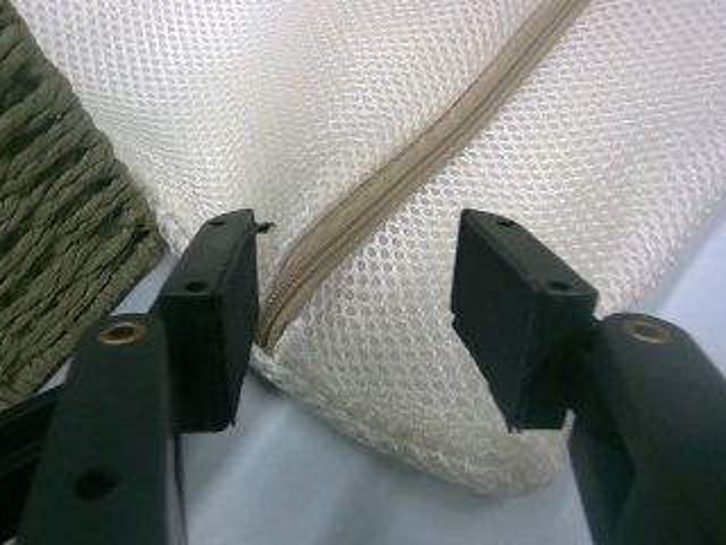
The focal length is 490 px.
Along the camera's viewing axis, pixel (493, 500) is 11 centimeters out.
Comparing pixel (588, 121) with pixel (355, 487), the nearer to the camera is pixel (355, 487).
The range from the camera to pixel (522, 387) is 8 centimeters.
